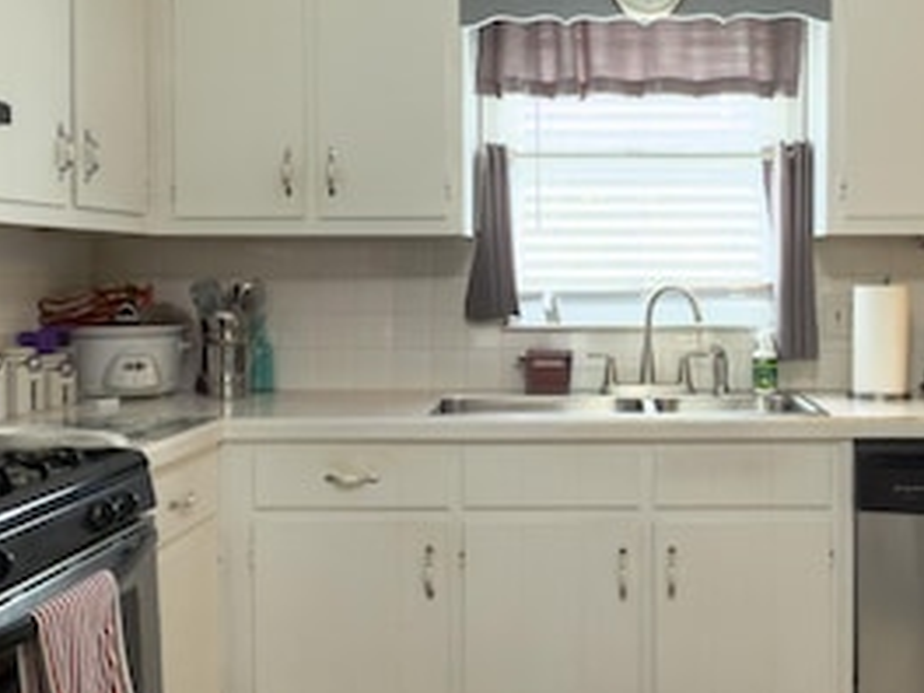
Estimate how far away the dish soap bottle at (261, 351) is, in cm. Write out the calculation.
Opposite edges: (262, 317), (262, 394)
Physical size ≈ 22.4 cm
Size in pixels = 394 - 317 = 77 px
Focal length ≈ 1130 px
Depth = focal length · physical size / size in pixels = 1130 · 22.4 / 77 = 328.7 cm
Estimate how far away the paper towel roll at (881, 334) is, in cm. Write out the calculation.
Opposite edges: (881, 283), (881, 399)
Physical size ≈ 31.4 cm
Size in pixels = 399 - 283 = 116 px
Depth = focal length · physical size / size in pixels = 1130 · 31.4 / 116 = 305.9 cm
